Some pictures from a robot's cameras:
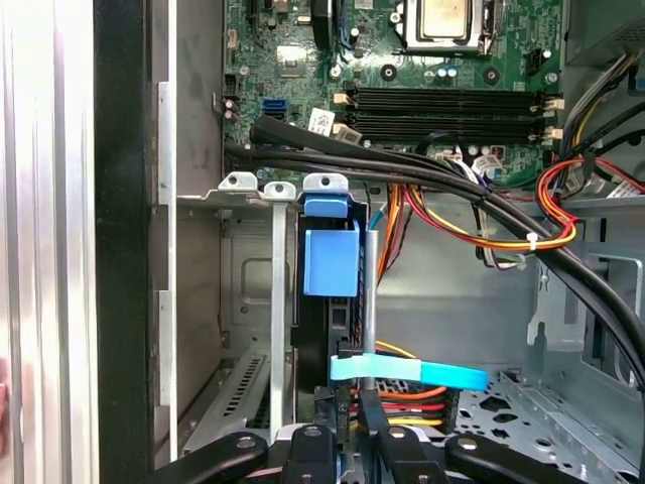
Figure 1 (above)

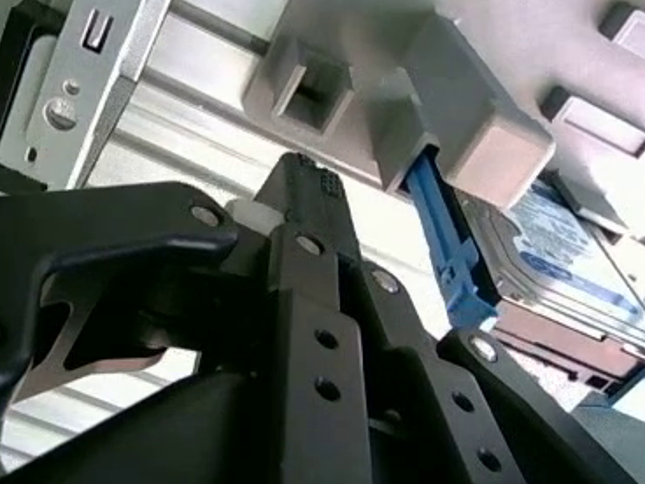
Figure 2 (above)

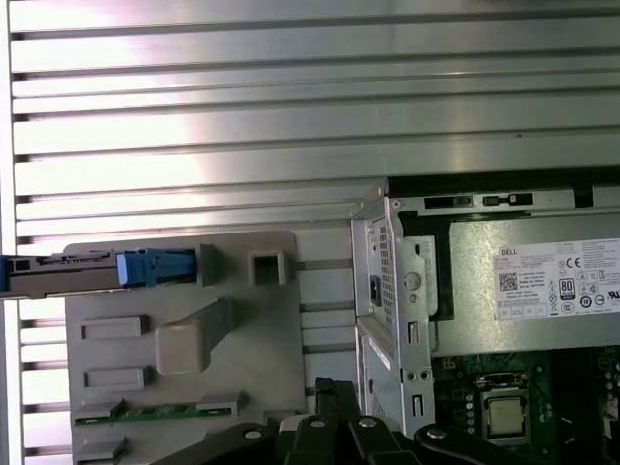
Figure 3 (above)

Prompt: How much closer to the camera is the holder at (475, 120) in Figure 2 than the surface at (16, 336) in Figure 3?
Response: 13.7 cm

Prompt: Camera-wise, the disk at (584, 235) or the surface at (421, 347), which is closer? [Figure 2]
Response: The surface at (421, 347)

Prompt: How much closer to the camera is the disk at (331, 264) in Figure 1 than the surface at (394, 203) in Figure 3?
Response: 5.5 cm

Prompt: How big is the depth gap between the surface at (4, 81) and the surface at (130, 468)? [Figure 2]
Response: 11.6 cm

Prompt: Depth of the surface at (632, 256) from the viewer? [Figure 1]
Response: 21.7 cm

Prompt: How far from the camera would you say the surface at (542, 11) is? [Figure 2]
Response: 34.7 cm

